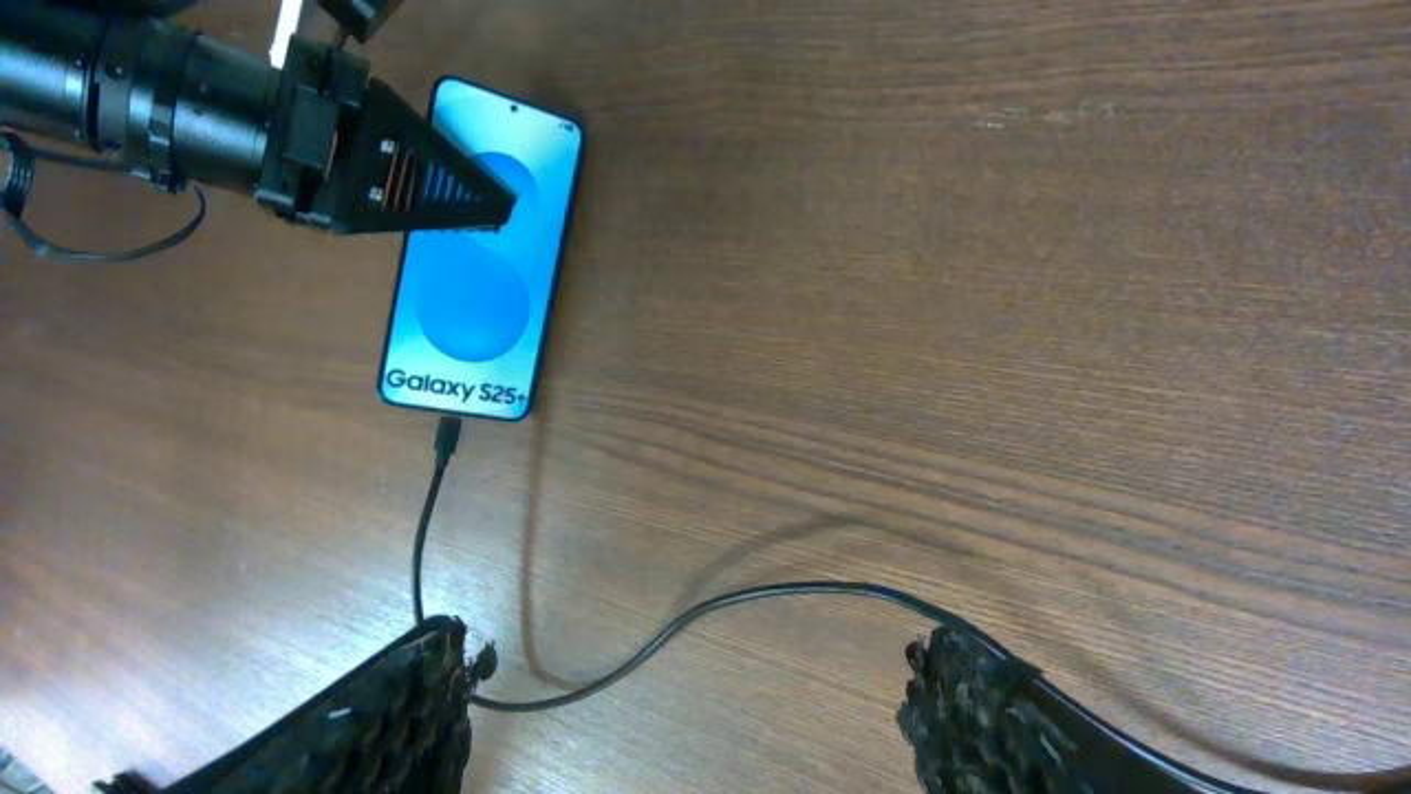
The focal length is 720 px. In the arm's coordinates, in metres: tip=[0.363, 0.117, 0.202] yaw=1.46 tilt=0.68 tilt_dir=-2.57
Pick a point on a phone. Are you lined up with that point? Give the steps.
Phone: pixel (472, 301)
Going straight down, the gripper lands at: (945, 522)
Error right in the picture ≈ -0.222 m
Error up in the picture ≈ 0.103 m
Picture right, in the arm's axes = (cos(yaw), sin(yaw)) = (cos(1.46), sin(1.46)) = (0.111, 0.994)
Picture up, in the arm's axes = (-sin(yaw), cos(yaw)) = (-0.994, 0.111)
Move = error right × picture right + error up × picture up = -0.222 × (0.111, 0.994) + 0.103 × (-0.994, 0.111) = (-0.127, -0.209) m
New position = tip + move = (0.363, 0.117) + (-0.127, -0.209) = (0.236, -0.092) m
Length of the move = √((-0.127)² + (-0.209)²) = 0.245 m
Lined up (within 0.02 m)? 0.245 ≥ 0.02, so no
